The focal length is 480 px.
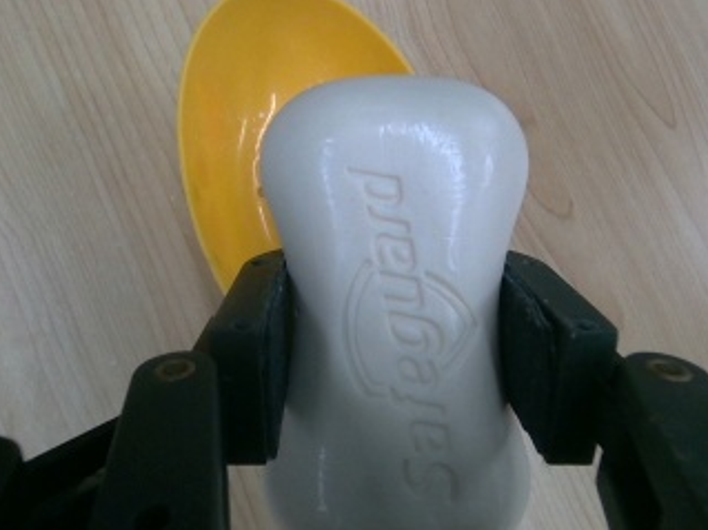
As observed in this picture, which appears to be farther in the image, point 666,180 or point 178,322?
point 666,180

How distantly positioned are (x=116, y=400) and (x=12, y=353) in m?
0.042

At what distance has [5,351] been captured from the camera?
0.176m

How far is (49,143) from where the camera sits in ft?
0.607

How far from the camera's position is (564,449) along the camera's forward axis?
0.241ft

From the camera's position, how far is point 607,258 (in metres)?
0.202

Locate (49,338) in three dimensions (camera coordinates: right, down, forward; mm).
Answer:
(-113, 27, 178)

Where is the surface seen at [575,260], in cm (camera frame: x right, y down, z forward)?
(9.2, -0.2, 20.0)

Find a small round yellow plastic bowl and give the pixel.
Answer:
(249, 131)

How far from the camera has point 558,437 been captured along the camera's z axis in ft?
0.240

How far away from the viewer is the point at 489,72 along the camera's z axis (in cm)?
20.8

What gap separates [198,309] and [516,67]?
0.167 meters

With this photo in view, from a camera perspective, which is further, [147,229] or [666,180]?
[666,180]

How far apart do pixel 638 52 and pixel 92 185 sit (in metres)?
0.239

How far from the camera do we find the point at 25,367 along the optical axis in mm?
177

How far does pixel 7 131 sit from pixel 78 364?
94 millimetres

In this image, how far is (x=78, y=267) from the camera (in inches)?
7.15
